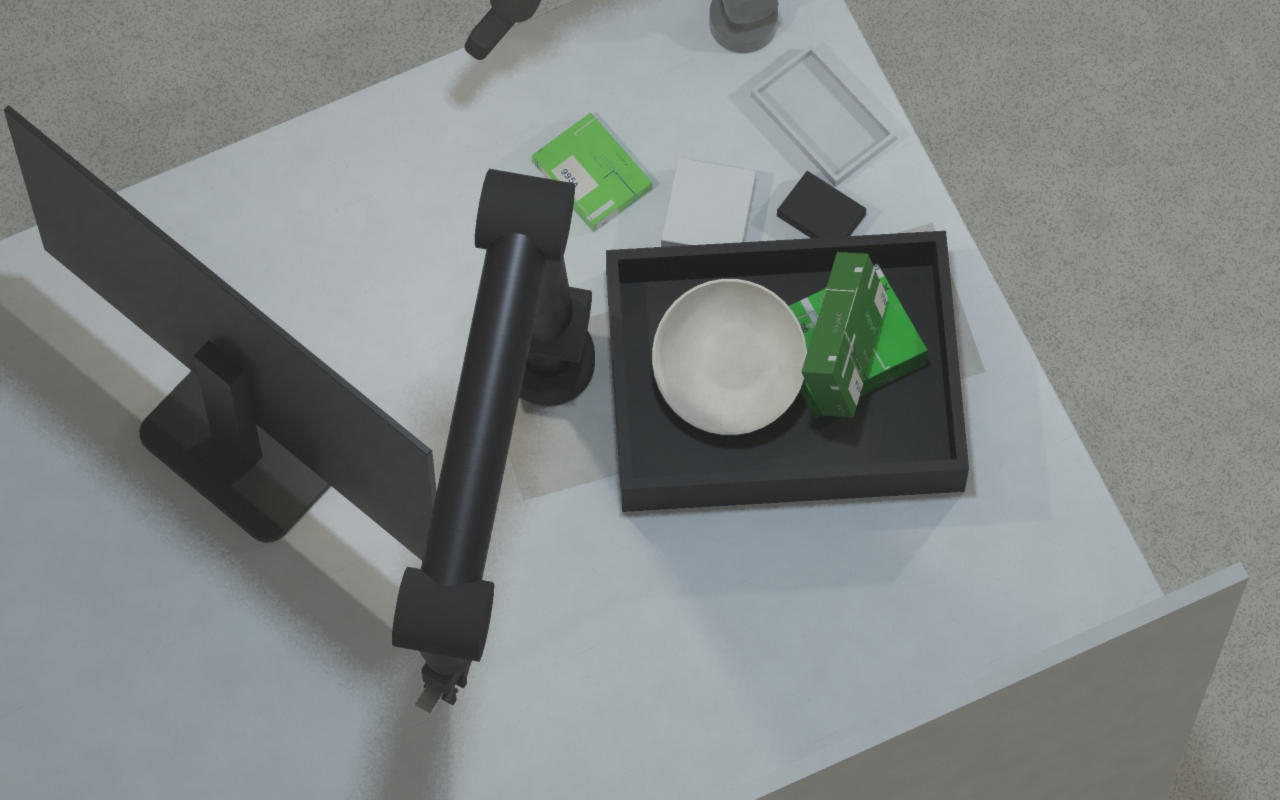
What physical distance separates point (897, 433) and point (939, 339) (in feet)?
0.424

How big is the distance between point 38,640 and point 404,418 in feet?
1.634

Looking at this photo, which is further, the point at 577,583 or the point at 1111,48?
the point at 1111,48

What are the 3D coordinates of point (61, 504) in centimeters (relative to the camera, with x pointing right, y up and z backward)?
(-67.3, -12.2, -536.8)

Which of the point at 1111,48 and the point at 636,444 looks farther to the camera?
the point at 1111,48

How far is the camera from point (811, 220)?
548.1 cm

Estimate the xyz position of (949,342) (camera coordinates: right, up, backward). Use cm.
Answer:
(36.0, 6.7, -536.6)

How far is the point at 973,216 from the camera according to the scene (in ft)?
21.002

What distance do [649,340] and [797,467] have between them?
0.772ft

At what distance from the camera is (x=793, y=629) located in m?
5.314

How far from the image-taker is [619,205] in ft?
18.005

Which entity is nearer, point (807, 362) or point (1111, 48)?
point (807, 362)

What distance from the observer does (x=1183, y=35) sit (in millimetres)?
6506

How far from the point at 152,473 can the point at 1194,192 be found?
1732mm

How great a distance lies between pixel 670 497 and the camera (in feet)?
17.494

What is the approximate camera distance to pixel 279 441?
527.4 centimetres

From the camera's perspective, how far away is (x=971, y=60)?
6490mm
